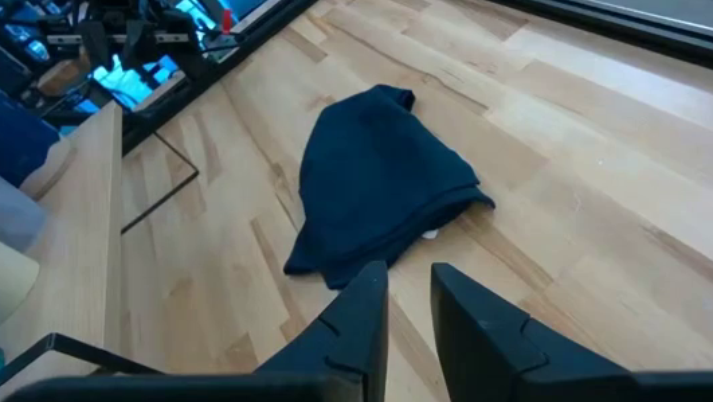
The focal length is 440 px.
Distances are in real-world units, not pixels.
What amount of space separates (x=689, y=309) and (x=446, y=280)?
0.255 m

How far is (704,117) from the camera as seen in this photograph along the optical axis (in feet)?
1.059

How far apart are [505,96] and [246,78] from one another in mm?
493

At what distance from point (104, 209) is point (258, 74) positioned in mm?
448

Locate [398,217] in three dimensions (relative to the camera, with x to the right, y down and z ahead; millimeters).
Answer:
(38, 14, 388)

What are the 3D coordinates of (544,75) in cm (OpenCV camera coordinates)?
(19.0, -12.6, 43.1)

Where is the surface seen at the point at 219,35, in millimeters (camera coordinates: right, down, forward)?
(-260, -315, 846)

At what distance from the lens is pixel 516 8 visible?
0.521 metres

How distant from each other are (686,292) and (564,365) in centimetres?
27.6

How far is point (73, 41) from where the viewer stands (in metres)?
0.566

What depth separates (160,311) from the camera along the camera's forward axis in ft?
1.666

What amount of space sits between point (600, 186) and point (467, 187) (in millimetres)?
103

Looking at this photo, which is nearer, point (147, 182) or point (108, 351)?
point (108, 351)

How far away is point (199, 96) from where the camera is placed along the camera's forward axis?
835mm

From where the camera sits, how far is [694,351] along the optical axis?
247mm

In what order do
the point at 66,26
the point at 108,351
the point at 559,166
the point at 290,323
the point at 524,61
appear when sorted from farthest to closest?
the point at 66,26 → the point at 524,61 → the point at 290,323 → the point at 559,166 → the point at 108,351

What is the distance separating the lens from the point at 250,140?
64.2 centimetres

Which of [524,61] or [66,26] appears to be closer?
[524,61]

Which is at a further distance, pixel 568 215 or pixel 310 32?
pixel 310 32

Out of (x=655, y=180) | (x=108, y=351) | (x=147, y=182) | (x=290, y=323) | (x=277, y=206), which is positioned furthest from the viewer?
(x=147, y=182)

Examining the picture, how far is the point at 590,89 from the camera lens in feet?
1.289

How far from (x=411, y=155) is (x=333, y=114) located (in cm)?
14.3

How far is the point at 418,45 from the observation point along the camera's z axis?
0.579 metres
